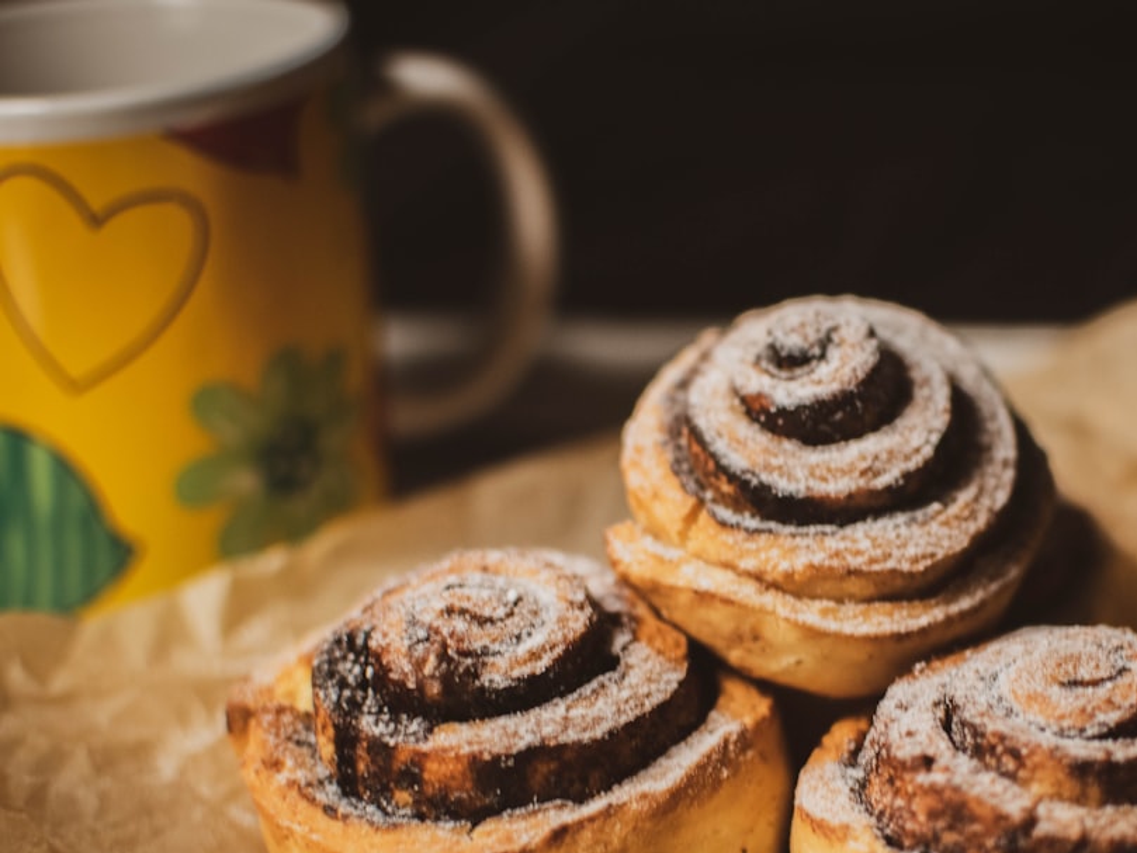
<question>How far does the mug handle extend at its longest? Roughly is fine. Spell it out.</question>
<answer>sixty-four millimetres</answer>
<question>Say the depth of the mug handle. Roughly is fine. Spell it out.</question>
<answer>four hundred seventy-one millimetres</answer>
